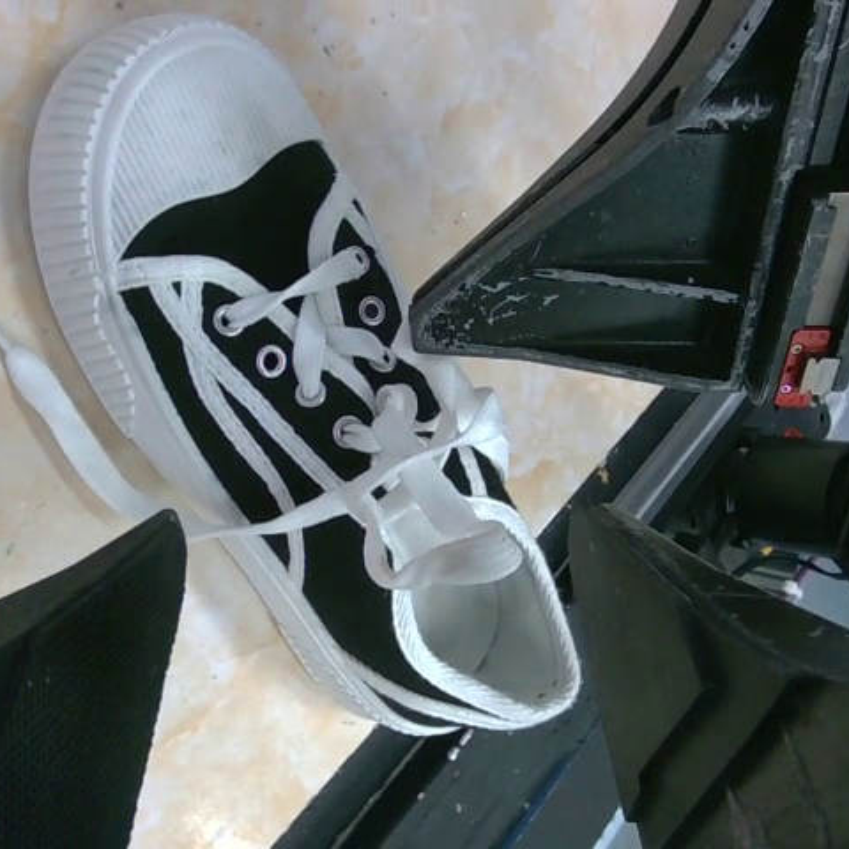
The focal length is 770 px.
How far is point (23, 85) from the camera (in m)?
0.216
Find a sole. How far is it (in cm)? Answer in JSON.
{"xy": [107, 75], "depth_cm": 19.4}
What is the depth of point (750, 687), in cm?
7.7
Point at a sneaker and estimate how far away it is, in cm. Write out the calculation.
Location: (326, 434)
Opposite edges: (80, 55), (505, 728)
Size in pixels = sqrt((505 - 80)^2 + (728 - 55)^2) = 796 px
Physical size ≈ 22.7 cm
Distance from the camera = focal length * physical size / size in pixels = 770 * 22.7 / 796 = 22.0 cm
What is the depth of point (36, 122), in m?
0.219
